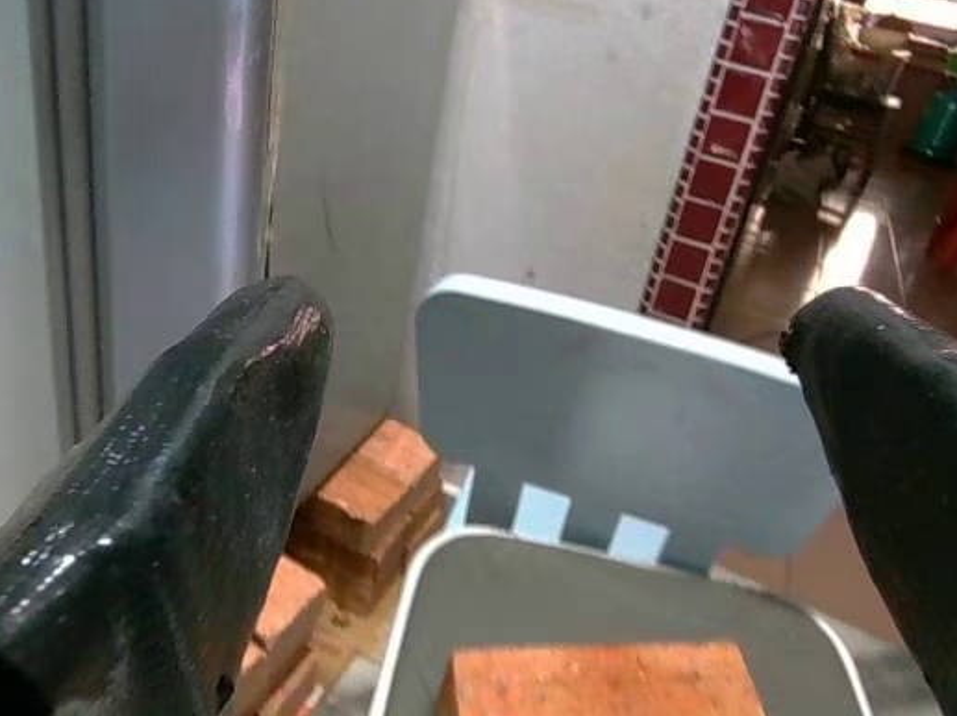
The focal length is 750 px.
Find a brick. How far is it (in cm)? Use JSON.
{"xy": [593, 691], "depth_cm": 47.7}
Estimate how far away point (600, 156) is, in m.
0.890
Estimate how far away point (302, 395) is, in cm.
8.3
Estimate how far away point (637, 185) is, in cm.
88.4
